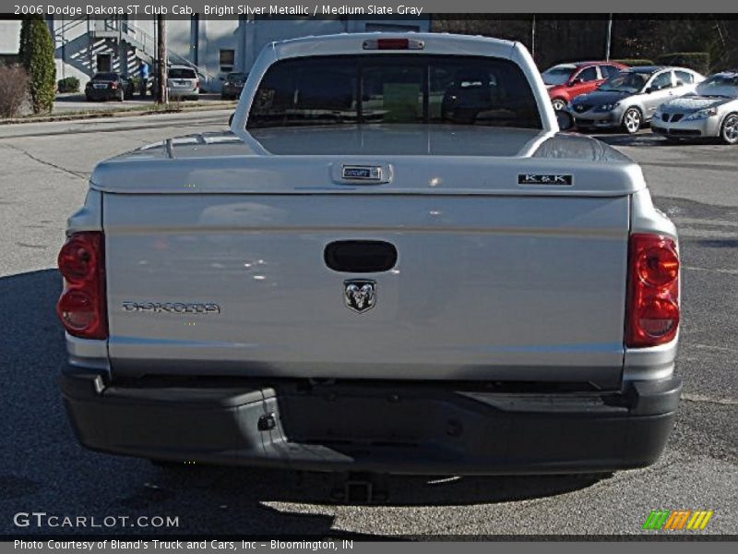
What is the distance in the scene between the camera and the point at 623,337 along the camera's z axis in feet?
11.5

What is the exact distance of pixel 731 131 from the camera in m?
22.8

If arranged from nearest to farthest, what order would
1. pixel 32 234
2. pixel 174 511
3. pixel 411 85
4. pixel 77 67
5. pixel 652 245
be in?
pixel 652 245 → pixel 174 511 → pixel 411 85 → pixel 32 234 → pixel 77 67

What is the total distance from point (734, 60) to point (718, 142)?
26.4m

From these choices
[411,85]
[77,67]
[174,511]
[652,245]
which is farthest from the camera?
[77,67]

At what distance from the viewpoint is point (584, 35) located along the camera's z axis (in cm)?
5562

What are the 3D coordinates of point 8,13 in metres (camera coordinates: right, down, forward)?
(-19.07, -13.94, 52.94)

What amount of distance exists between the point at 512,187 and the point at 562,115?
8.86 ft

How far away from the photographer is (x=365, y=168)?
347 centimetres

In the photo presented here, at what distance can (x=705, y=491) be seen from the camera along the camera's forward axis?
179 inches

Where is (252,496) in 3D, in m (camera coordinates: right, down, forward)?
(-0.52, 0.98, 4.48)

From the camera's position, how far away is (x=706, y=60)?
45.2m

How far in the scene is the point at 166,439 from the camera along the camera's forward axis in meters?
3.58

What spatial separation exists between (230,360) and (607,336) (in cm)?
134

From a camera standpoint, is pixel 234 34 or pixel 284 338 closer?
pixel 284 338

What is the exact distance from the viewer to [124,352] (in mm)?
3604

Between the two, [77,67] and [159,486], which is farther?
[77,67]

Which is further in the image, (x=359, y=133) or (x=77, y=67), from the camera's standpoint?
(x=77, y=67)

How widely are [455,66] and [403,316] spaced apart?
248 cm

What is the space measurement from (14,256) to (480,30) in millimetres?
49266

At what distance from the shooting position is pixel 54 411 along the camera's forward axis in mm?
5500

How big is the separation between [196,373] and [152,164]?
0.77m

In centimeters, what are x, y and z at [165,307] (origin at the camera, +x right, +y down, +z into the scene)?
(-72, 11, 355)
